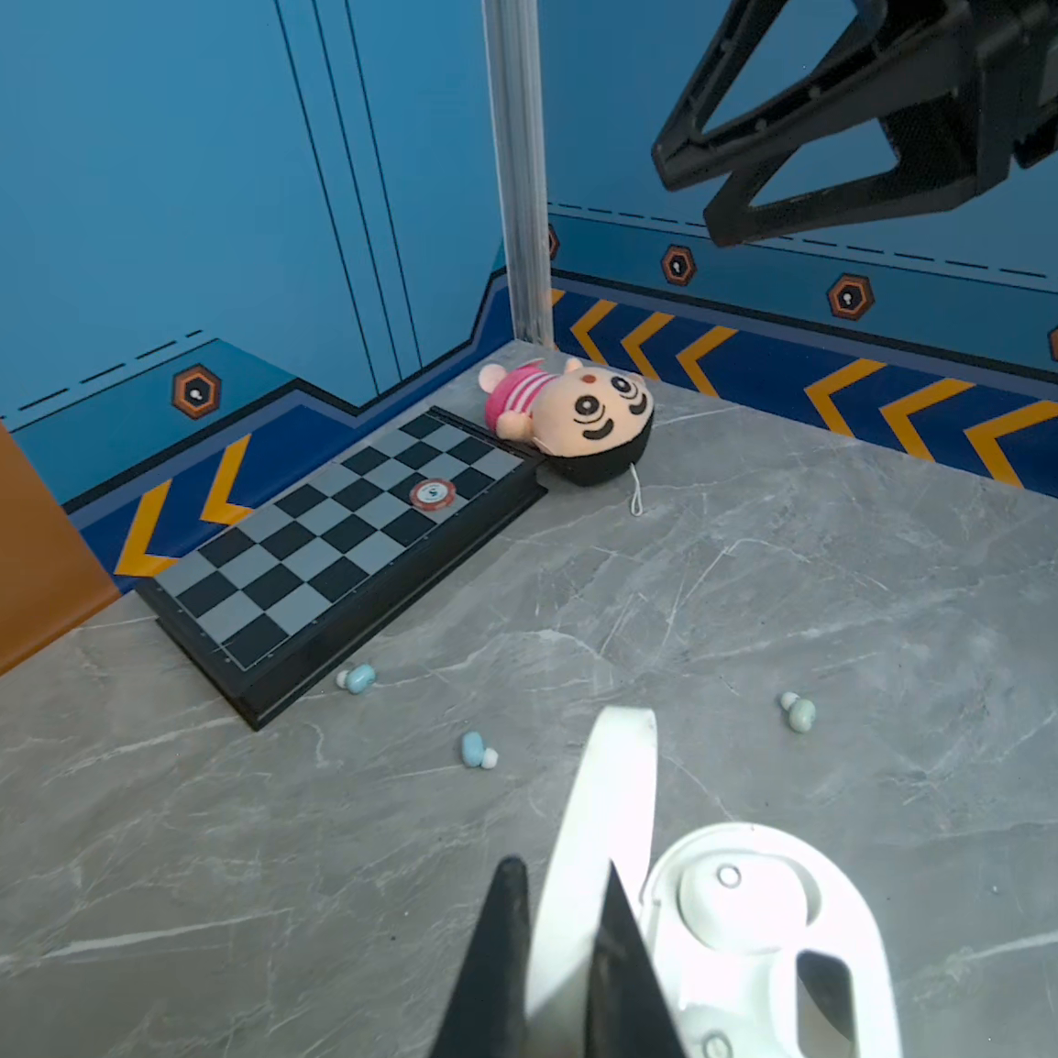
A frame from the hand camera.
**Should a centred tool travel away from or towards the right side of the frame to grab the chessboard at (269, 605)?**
Away from.

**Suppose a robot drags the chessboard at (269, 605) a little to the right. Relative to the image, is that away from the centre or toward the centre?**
Toward the centre.

